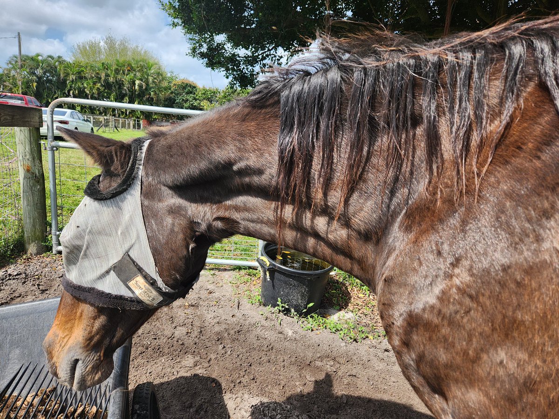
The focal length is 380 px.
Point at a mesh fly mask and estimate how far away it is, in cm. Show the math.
Location: (114, 246)
Opposite edges: (119, 307), (132, 142)
Span in pixels = sqrt((132 - 119)^2 + (307 - 142)^2) = 166 px
Real span: about 37.5 cm
Depth = focal length * real span / span in pixels = 380 * 37.5 / 166 = 85.8 cm
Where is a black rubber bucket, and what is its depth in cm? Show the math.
Location: (291, 283)
Opposite edges: (258, 263), (320, 300)
Span in pixels = sqrt((320 - 258)^2 + (300 - 263)^2) = 72 px
Real span: about 40.9 cm
Depth = focal length * real span / span in pixels = 380 * 40.9 / 72 = 215.9 cm
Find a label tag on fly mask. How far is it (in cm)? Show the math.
Location: (136, 281)
Opposite edges: (118, 261), (156, 303)
Span in pixels = sqrt((156 - 118)^2 + (303 - 261)^2) = 57 px
Real span: about 12.9 cm
Depth = focal length * real span / span in pixels = 380 * 12.9 / 57 = 86.0 cm
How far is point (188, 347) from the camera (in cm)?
190.1
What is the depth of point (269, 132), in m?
0.80
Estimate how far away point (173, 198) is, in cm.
84.5
